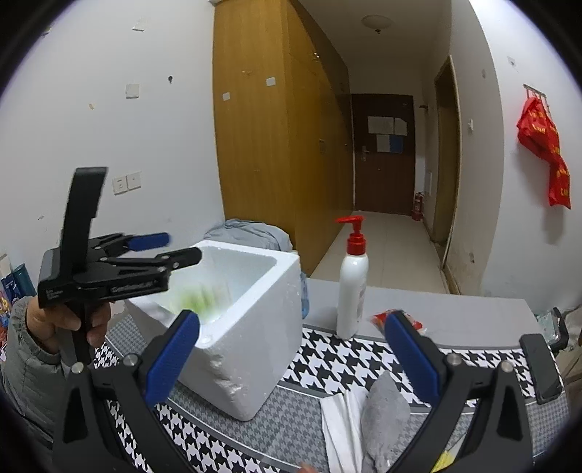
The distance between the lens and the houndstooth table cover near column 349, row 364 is 295 mm.
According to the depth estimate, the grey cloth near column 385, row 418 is 172 mm from the camera.
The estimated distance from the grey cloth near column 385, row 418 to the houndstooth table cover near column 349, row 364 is 124 mm.
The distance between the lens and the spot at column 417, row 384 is 66 mm.
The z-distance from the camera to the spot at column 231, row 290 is 349 mm.
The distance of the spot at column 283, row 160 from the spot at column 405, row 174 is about 2715 mm.
